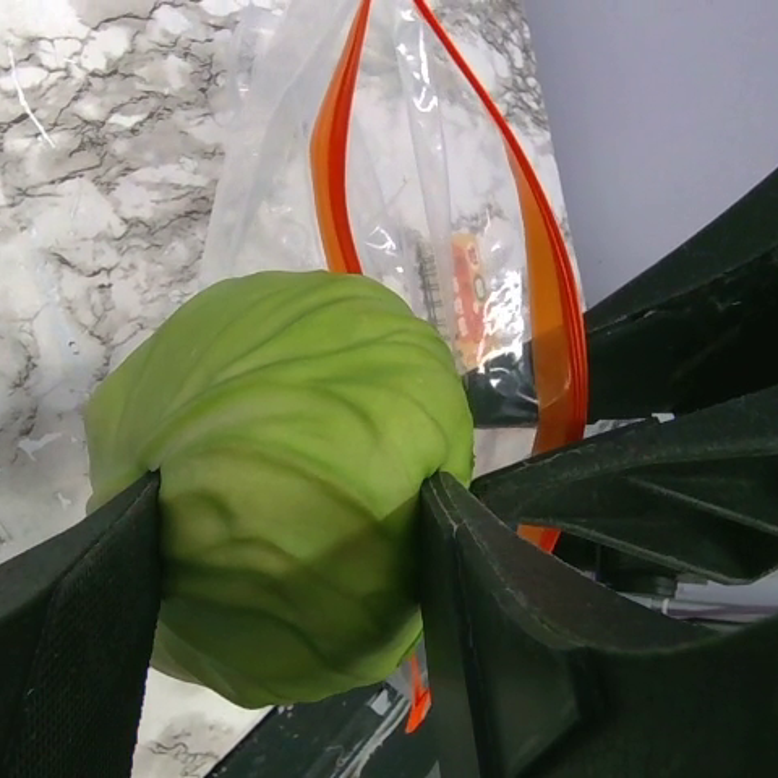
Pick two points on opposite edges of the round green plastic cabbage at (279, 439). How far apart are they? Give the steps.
Real size: about 9.0 cm
Opposite edges: (269, 272), (296, 701)
Size in pixels = sqrt((296 - 269)^2 + (701 - 272)^2) = 430 px
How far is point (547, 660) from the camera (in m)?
0.063
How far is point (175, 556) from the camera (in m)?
0.130
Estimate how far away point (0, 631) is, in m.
0.069
